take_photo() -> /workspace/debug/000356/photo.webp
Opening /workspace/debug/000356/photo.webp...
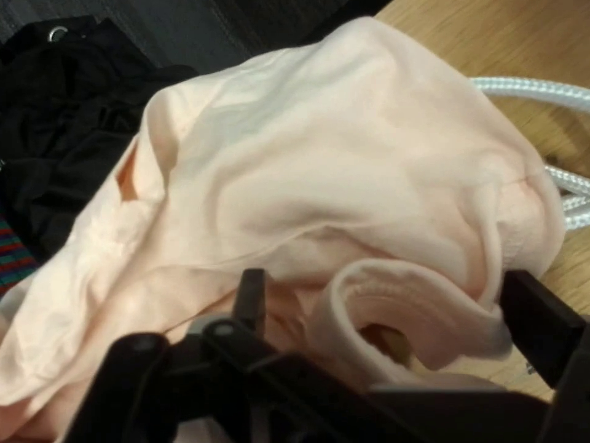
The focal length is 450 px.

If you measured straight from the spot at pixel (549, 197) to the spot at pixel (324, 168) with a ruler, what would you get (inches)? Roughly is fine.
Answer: approximately 3in
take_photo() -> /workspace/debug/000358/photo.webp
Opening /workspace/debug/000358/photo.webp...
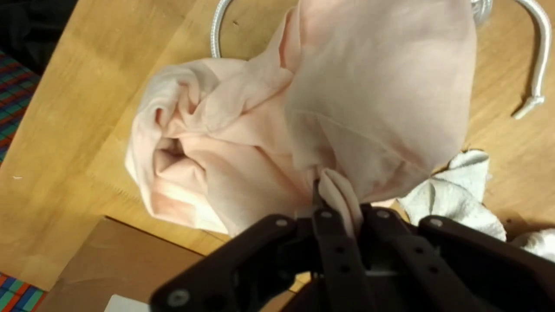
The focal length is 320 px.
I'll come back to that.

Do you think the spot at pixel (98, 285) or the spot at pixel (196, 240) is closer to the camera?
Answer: the spot at pixel (98, 285)
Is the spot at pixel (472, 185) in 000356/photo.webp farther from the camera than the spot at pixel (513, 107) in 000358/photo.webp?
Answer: no
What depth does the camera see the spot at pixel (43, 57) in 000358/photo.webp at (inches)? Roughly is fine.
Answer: approximately 40in
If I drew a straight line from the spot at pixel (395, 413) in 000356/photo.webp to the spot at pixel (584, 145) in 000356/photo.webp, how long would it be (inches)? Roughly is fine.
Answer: approximately 5in
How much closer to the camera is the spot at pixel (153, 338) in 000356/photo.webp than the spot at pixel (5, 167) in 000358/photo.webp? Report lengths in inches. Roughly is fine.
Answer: 8in
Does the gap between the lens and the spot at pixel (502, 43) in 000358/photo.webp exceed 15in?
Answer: no
